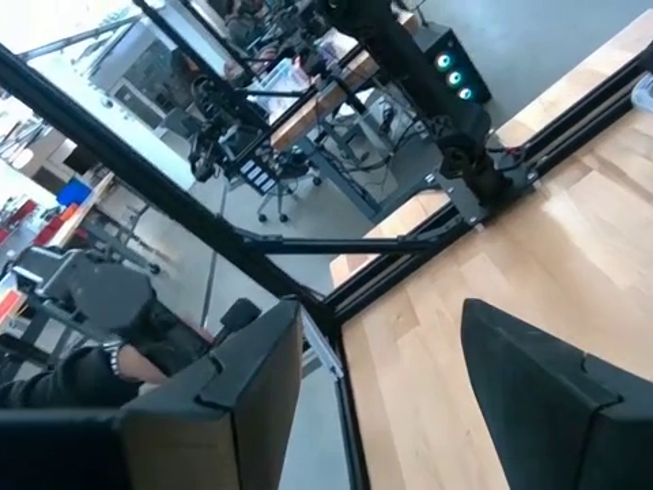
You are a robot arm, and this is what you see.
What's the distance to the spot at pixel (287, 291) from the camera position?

2.4 ft

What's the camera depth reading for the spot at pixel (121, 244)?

16.0 ft

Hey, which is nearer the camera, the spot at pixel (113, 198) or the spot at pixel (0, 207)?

the spot at pixel (0, 207)

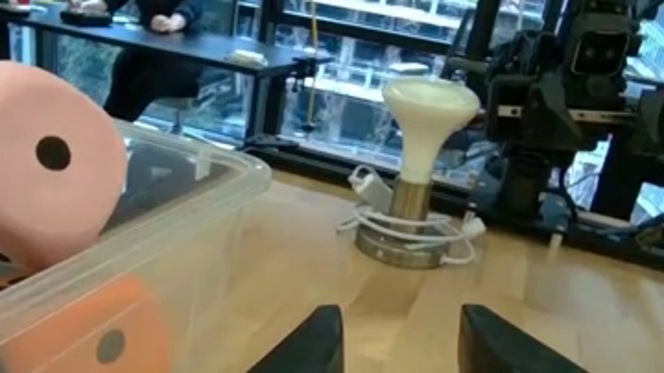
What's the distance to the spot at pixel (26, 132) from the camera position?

0.9 ft

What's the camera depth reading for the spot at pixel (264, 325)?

1.4 ft

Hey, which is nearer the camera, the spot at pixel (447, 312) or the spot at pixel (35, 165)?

the spot at pixel (35, 165)

